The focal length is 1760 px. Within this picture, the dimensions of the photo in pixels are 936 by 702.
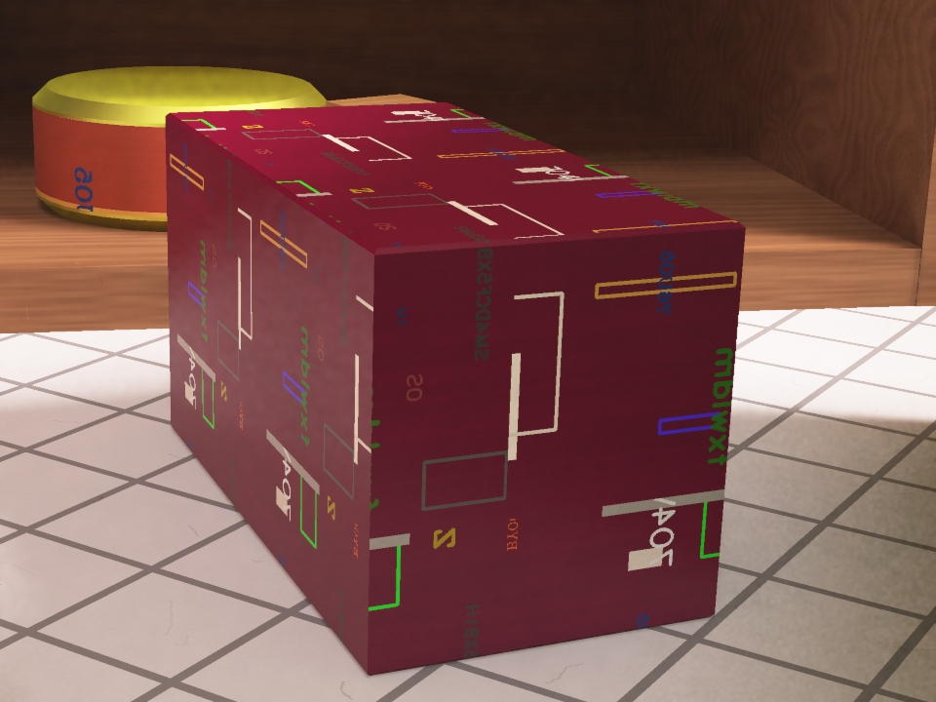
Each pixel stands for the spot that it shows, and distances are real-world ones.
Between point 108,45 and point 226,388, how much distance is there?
0.399 m

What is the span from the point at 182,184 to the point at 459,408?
0.365 feet

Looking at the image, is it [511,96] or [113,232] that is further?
[511,96]

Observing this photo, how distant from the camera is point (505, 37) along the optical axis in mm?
739

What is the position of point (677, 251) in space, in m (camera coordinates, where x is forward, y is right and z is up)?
(0.279, 0.033, 0.016)

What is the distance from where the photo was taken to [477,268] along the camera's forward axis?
266 millimetres

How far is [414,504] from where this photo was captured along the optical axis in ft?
0.896

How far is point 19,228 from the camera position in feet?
1.600

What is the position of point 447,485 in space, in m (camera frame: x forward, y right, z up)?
(0.275, -0.003, -0.021)

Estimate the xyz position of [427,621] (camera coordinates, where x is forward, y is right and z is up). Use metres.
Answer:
(0.280, -0.006, -0.043)

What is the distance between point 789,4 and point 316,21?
217 millimetres

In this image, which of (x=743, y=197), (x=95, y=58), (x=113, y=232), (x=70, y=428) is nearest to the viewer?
(x=70, y=428)

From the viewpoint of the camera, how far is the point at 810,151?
572mm

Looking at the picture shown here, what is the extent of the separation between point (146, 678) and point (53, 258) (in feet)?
0.668

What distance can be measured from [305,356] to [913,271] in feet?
0.851

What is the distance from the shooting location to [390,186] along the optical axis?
0.988ft

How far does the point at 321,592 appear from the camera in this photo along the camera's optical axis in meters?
0.297

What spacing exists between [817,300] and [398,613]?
0.252 m

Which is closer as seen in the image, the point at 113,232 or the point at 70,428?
the point at 70,428

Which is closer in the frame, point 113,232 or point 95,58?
point 113,232

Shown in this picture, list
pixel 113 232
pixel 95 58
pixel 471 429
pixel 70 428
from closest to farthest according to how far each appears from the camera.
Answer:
pixel 471 429 < pixel 70 428 < pixel 113 232 < pixel 95 58

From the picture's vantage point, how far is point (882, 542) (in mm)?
338

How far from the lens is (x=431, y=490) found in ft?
0.898
